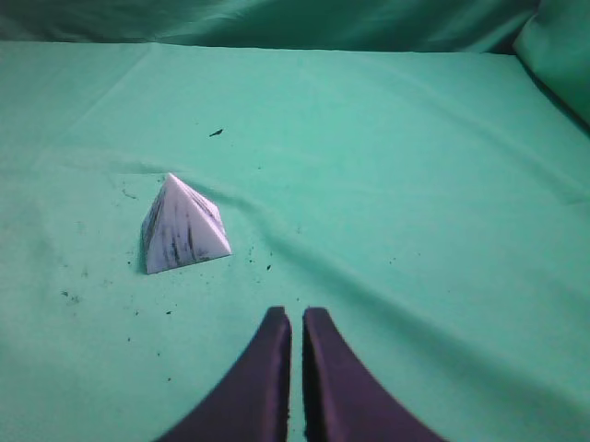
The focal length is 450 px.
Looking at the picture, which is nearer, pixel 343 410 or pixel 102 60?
pixel 343 410

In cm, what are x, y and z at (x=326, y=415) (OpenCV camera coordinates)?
(0.5, 3.3, 7.0)

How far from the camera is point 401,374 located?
252mm

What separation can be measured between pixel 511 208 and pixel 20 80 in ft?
1.654

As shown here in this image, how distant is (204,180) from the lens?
37.2cm

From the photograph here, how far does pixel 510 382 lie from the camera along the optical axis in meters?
0.247

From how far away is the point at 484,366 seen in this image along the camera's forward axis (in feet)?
0.834

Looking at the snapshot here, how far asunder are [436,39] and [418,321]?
1.434 ft

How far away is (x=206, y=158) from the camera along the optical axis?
39.3 centimetres

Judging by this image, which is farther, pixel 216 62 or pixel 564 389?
pixel 216 62

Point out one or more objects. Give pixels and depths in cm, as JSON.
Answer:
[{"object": "cloth", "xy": [305, 244], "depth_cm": 32.0}]

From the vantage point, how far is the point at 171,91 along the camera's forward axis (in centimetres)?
47.4

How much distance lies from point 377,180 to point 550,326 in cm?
16.1

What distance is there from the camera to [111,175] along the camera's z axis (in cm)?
37.6

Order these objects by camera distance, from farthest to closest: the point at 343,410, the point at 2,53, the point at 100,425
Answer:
the point at 2,53 > the point at 100,425 > the point at 343,410

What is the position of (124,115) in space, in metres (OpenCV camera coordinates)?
(-0.166, -0.086, 0.440)

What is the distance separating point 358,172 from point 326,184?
0.031 meters

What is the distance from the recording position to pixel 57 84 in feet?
1.598
